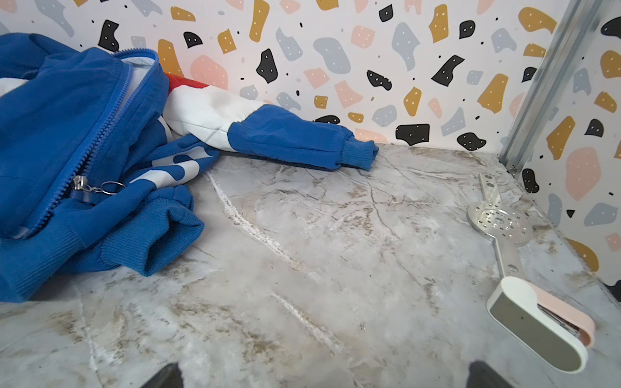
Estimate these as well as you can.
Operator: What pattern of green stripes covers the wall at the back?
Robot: The wall has no green stripes; it is white with irregular terrazzo-like patches in several colours.
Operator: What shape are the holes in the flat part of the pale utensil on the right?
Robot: The holes are small and round.
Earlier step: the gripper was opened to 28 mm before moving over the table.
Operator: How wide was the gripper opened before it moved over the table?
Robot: The gripper was opened to 28 mm.
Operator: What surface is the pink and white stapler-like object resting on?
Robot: A marbled grey surface
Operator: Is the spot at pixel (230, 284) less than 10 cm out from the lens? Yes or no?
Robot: No
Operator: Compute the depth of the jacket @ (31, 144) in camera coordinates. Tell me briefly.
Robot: In camera coordinates, the jacket @ (31, 144) has a depth of 25.1 cm.
